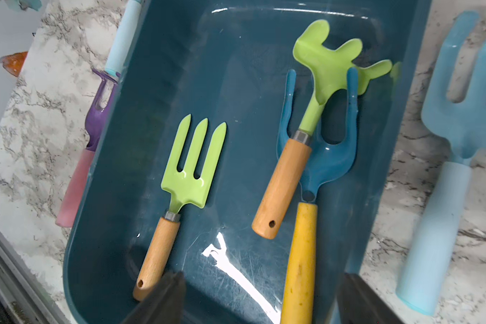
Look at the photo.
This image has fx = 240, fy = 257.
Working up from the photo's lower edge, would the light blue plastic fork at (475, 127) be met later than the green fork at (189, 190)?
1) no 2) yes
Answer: 2
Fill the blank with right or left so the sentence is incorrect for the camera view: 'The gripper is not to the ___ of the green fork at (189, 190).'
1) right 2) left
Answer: 1
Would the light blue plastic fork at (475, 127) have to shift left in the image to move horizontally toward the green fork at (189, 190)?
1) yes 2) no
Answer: 1
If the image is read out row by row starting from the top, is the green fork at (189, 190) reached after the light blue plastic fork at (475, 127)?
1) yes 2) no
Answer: 1
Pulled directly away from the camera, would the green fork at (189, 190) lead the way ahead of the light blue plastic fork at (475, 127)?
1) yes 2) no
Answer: 1
